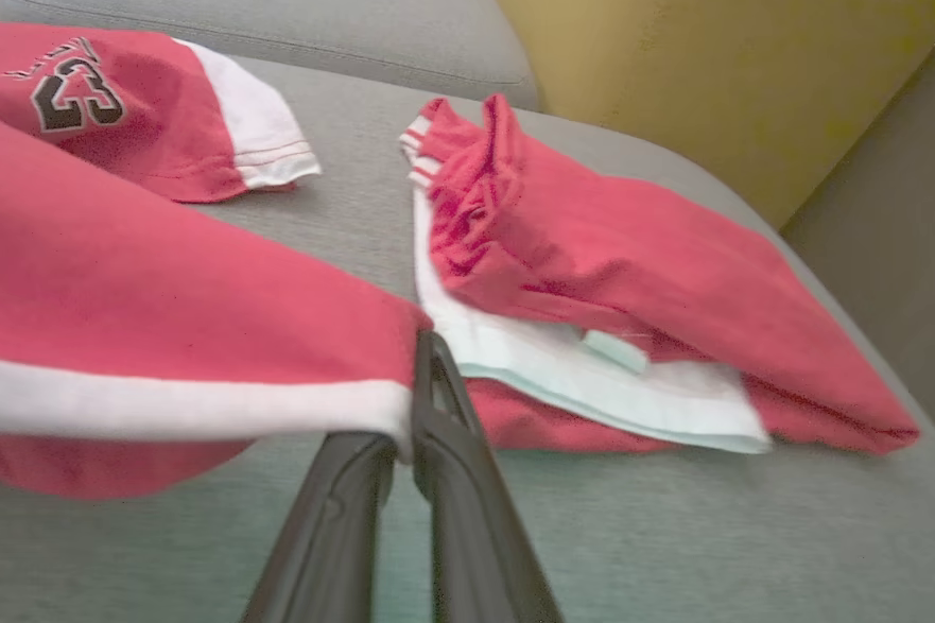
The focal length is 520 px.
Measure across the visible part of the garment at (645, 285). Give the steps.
Real size ≈ 23.6 cm
Edges: (413, 163), (917, 429)
Apparent size = sqrt((917 - 413)^2 + (429 - 163)^2) = 570 px
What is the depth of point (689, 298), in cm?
18.9
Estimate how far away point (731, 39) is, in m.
0.46
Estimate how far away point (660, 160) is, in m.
0.41
